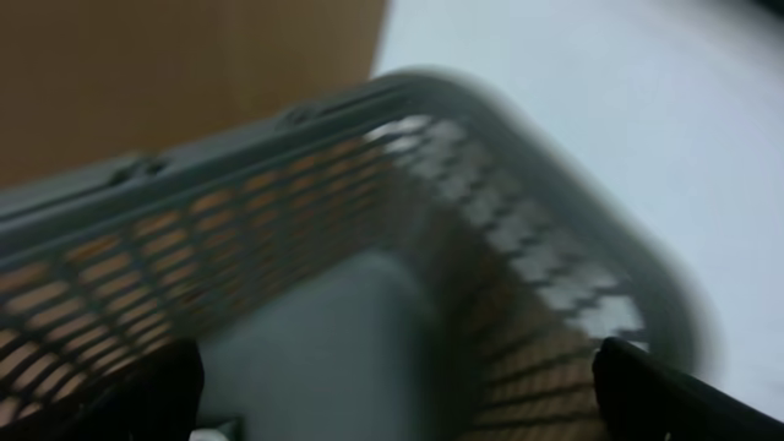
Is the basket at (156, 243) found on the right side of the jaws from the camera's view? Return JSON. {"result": false}
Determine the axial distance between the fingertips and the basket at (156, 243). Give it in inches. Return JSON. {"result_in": 6.4}
